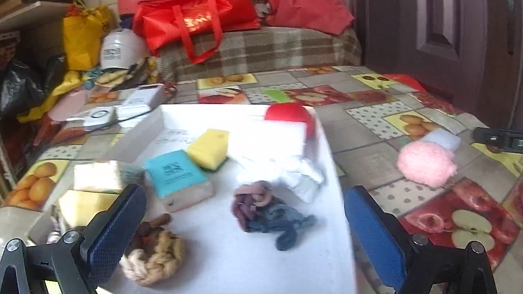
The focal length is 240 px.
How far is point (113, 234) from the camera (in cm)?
7.3
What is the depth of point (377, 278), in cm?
13.6
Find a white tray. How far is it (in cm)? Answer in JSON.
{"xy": [233, 282], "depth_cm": 14.8}
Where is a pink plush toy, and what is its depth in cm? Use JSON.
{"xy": [426, 163], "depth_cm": 20.8}
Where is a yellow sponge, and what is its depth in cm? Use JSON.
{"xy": [207, 151], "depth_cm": 27.4}
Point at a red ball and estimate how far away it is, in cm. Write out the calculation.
Pixel: (294, 112)
Edge pixels: (270, 106), (314, 125)
Span in pixels = √((314 − 270)² + (125 − 106)²) = 48 px
True span ≈ 6.3 cm
Distance = focal length × true span ÷ span in pixels = 240 × 6.3 ÷ 48 = 31.5 cm
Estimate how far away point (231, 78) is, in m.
0.667
